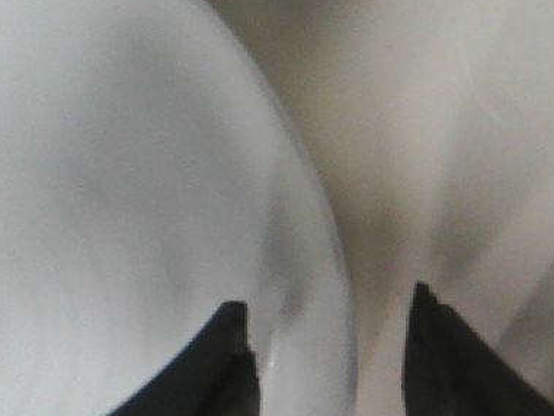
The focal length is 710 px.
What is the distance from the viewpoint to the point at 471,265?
0.132 meters

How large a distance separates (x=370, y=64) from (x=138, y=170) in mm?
45

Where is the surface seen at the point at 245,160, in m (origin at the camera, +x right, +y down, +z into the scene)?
(-0.005, -0.008, 0.124)

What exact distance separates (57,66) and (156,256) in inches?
1.47

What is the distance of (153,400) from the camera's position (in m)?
0.087

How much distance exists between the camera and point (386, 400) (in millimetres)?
140

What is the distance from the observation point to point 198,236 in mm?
130

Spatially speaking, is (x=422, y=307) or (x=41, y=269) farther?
(x=41, y=269)

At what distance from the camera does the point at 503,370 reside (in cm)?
9.3

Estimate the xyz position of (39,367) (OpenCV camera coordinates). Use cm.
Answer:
(-4.5, 3.1, 14.3)

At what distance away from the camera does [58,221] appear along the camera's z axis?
0.442 feet

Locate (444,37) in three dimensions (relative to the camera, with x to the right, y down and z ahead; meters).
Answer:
(0.029, -0.030, 0.122)

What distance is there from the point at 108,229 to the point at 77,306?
0.017 m

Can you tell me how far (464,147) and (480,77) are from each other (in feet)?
0.042

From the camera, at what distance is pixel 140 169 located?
129 millimetres

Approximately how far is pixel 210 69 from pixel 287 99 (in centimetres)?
1.5

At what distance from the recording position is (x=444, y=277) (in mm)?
133

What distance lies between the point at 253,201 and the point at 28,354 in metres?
0.055

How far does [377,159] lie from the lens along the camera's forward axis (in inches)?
5.08
